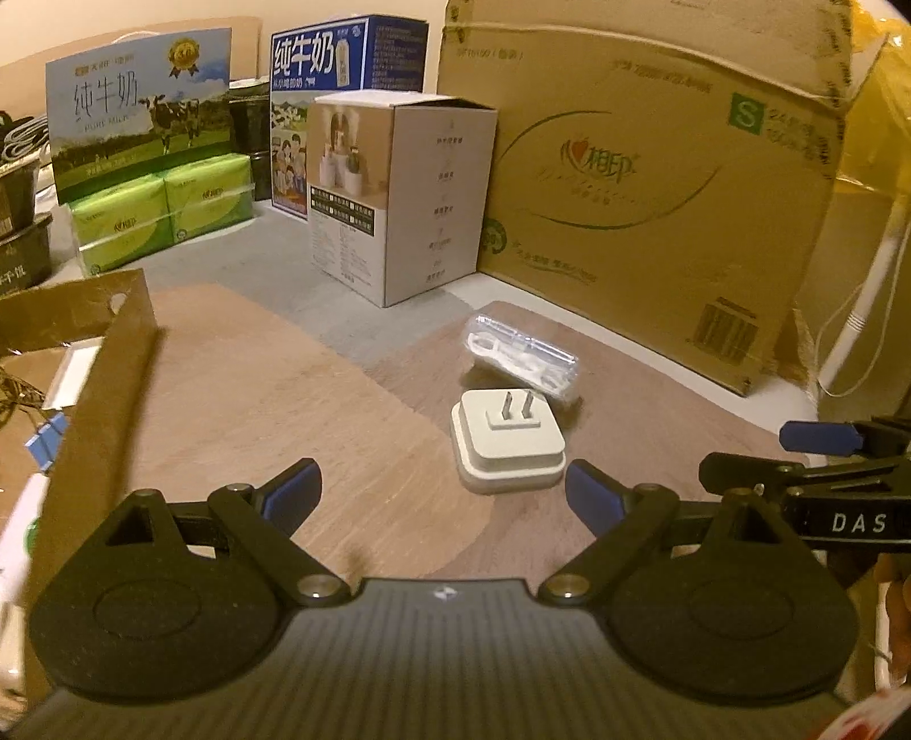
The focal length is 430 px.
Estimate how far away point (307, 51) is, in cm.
40.0
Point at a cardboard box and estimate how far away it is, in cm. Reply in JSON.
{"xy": [397, 193], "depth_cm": 32.3}
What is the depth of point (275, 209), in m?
0.576
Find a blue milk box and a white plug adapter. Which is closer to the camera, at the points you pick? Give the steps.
Blue milk box: at (381, 52), depth ≈ 36.0 cm
White plug adapter: at (507, 440), depth ≈ 23.0 cm
Depths: 23.0 < 36.0
Closer: white plug adapter
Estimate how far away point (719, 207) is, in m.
0.272
